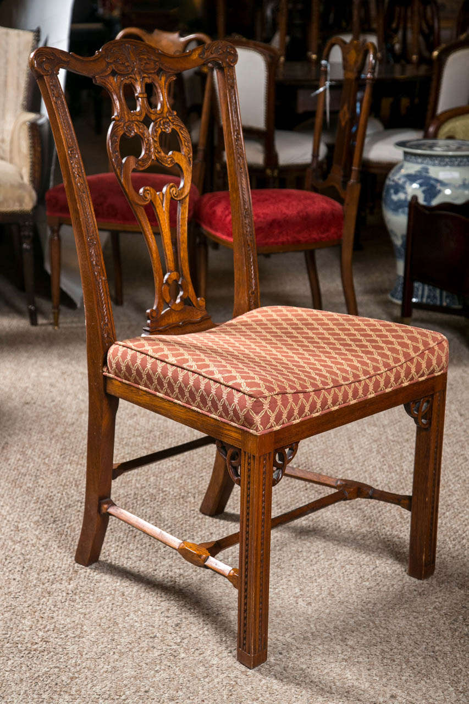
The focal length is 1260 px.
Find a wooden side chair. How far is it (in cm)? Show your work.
Location: (233, 357)
Edge pixels: (89, 61), (415, 576)
Span in the image = √((415 - 89)² + (576 - 61)²) = 610 px
Actual span ≈ 110.3 cm
Distance from the camera = focal length × actual span / span in the image = 1260 × 110.3 / 610 = 227.8 cm
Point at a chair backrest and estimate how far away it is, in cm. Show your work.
Location: (148, 130)
Edge pixels: (123, 39), (174, 332)
Span in the image = √((174 - 123)² + (332 - 39)²) = 297 px
Actual span ≈ 55.6 cm
Distance from the camera = focal length × actual span / span in the image = 1260 × 55.6 / 297 = 235.9 cm
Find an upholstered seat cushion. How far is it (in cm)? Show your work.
Location: (279, 365)
Edge pixels: (107, 374), (445, 354)
Span in the image = √((445 - 107)² + (374 - 354)²) = 339 px
Actual span ≈ 59.3 cm
Distance from the camera = focal length × actual span / span in the image = 1260 × 59.3 / 339 = 220.4 cm
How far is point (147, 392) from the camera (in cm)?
224.1
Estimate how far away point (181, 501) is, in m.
2.77
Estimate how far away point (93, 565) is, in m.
2.51
